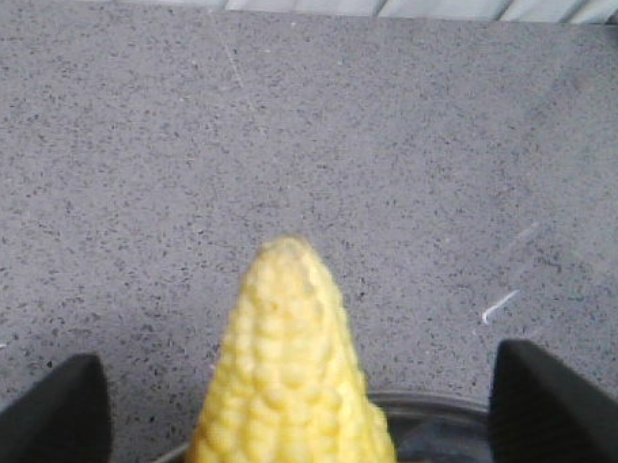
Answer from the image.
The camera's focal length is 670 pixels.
depth of point (504,417)
Give it in metres.
Roughly 0.114 m
Could you work out the distance between point (601,257) and point (504,417) in metres?
Roughly 0.372 m
Range to point (156,135) in metres?
Roughly 0.352 m
what depth is point (12,365) at
Give it in metres.
Roughly 0.260 m
farther from camera: point (27,155) or point (298,65)?
Point (298,65)
If I'm looking through this camera, how far away is point (601,257) in metres?
Roughly 0.449 m
does the camera sit more than 0.2 m from point (8,295)
Yes or no?
Yes
